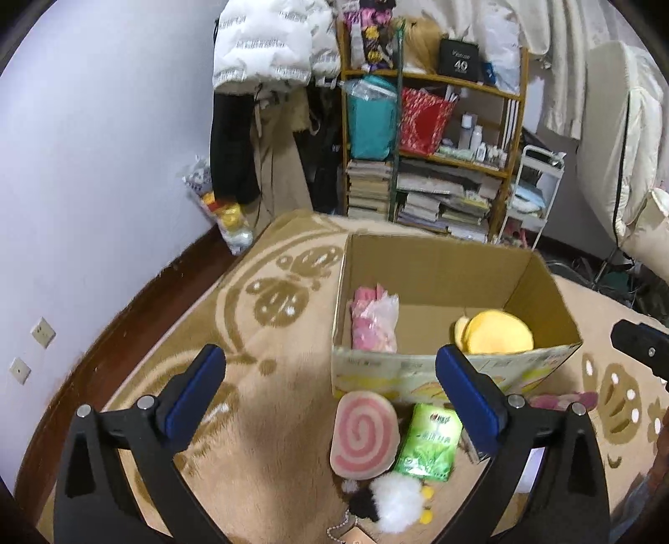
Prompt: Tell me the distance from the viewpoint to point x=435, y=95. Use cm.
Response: 71.0 cm

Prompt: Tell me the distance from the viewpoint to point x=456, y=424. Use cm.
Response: 19.3 cm

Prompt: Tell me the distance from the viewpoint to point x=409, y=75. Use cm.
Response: 68.9 cm

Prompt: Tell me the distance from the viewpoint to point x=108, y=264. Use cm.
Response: 70.8 cm

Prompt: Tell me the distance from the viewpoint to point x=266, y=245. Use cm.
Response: 49.2 cm

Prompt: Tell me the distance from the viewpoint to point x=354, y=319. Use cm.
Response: 28.4 cm

